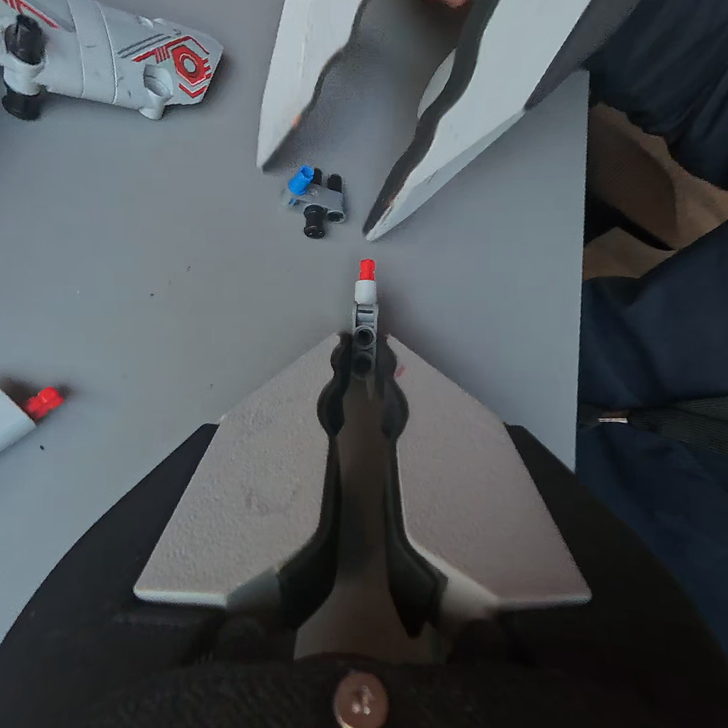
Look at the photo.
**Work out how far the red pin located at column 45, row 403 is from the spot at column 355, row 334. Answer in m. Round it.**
0.08 m or so.

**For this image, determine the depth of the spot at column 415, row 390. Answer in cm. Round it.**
Around 11 cm.

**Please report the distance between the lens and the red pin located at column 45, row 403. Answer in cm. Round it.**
I'd say 11 cm.

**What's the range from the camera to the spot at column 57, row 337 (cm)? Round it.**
It's about 12 cm away.

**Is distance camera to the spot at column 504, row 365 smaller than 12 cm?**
No.

